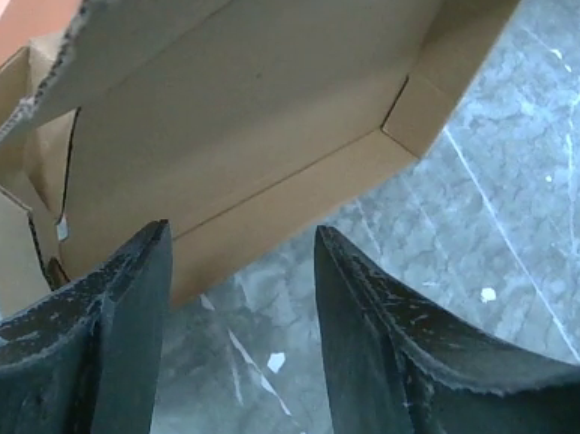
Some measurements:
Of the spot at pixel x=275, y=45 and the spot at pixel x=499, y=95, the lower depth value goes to the spot at pixel x=275, y=45.
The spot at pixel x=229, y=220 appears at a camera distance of 27.9 cm.
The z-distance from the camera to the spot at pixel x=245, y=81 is 19.3 cm.
